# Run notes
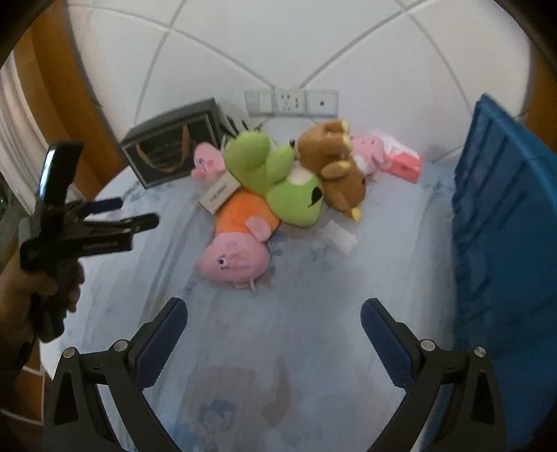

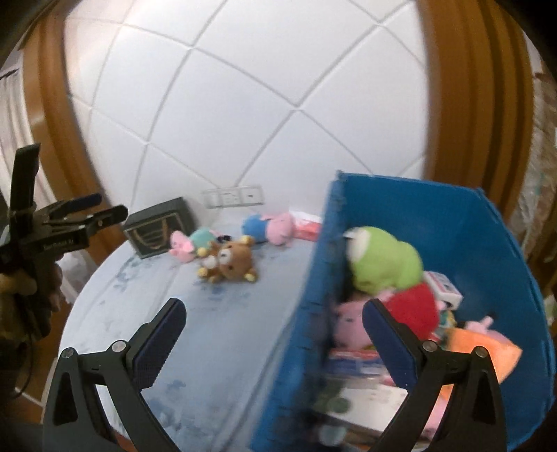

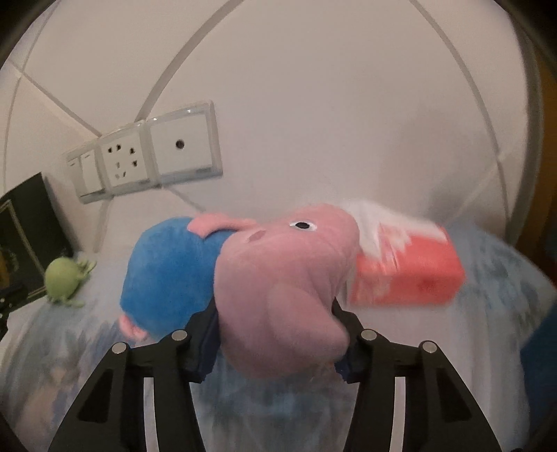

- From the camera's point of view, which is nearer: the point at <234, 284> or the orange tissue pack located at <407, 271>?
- The point at <234, 284>
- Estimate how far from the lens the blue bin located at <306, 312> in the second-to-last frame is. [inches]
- 9.0 inches
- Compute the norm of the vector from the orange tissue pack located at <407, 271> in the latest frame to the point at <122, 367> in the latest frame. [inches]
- 7.5 inches
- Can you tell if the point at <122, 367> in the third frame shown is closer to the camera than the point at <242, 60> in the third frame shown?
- Yes
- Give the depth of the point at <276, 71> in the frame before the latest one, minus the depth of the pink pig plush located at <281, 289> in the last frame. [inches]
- 16.9 inches
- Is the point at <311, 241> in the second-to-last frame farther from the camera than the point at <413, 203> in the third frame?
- Yes
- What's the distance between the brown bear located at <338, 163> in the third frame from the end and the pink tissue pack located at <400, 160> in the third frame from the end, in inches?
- 10.5 inches
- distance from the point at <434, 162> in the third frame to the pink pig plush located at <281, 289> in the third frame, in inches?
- 11.3 inches
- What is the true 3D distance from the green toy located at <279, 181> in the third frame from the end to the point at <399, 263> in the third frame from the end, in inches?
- 10.3 inches
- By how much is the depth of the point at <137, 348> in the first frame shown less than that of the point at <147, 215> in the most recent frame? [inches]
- 7.7 inches
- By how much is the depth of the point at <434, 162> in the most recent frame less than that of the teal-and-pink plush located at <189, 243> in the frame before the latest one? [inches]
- 20.4 inches
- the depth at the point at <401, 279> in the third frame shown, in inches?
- 6.0 inches
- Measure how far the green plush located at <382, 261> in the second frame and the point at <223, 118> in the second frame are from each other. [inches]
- 25.3 inches
